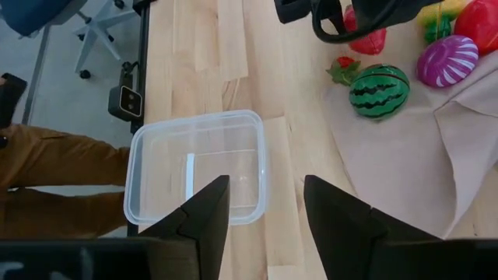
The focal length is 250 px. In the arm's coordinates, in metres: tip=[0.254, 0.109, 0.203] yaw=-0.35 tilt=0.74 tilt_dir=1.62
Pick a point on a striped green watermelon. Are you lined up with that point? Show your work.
Striped green watermelon: at (378, 90)
Going straight down, the gripper lands at: (316, 209)
Gap right in the picture ≈ 0.078 m
Gap up in the picture ≈ 0.119 m
Picture right, in the arm's axes = (cos(yaw), sin(yaw)) = (cos(-0.35), sin(-0.35)) = (0.939, -0.343)
Picture up, in the arm's axes = (-sin(yaw), cos(yaw)) = (0.343, 0.939)
Move = gap right × picture right + gap up × picture up = 0.078 × (0.939, -0.343) + 0.119 × (0.343, 0.939) = (0.114, 0.085) m
New position = tip + move = (0.254, 0.109) + (0.114, 0.085) = (0.368, 0.194) m
Distance to move = √(0.114² + 0.085²) = 0.142 m
Lined up (within 0.02 m)? 0.142 ≥ 0.02, so no
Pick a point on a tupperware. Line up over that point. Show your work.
Tupperware: at (197, 165)
Going straight down, the gripper lands at: (316, 209)
Gap right in the picture ≈ -0.167 m
Gap up in the picture ≈ 0.066 m
Picture right, in the arm's axes = (cos(yaw), sin(yaw)) = (cos(-0.35), sin(-0.35)) = (0.939, -0.343)
Picture up, in the arm's axes = (-sin(yaw), cos(yaw)) = (0.343, 0.939)
Move = gap right × picture right + gap up × picture up = -0.167 × (0.939, -0.343) + 0.066 × (0.343, 0.939) = (-0.134, 0.119) m
New position = tip + move = (0.254, 0.109) + (-0.134, 0.119) = (0.120, 0.228) m
Distance to move = √((-0.134)² + 0.119²) = 0.179 m
Lined up before moving (within 0.02 m)? 0.179 ≥ 0.02, so no
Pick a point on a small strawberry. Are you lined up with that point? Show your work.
Small strawberry: at (343, 70)
Going straight down, the gripper lands at: (316, 209)
Gap right in the picture ≈ 0.049 m
Gap up in the picture ≈ 0.170 m
Picture right, in the arm's axes = (cos(yaw), sin(yaw)) = (cos(-0.35), sin(-0.35)) = (0.939, -0.343)
Picture up, in the arm's axes = (-sin(yaw), cos(yaw)) = (0.343, 0.939)
Move = gap right × picture right + gap up × picture up = 0.049 × (0.939, -0.343) + 0.170 × (0.343, 0.939) = (0.104, 0.143) m
New position = tip + move = (0.254, 0.109) + (0.104, 0.143) = (0.358, 0.252) m
Distance to move = √(0.104² + 0.143²) = 0.177 m
Lined up (within 0.02 m)? 0.177 ≥ 0.02, so no
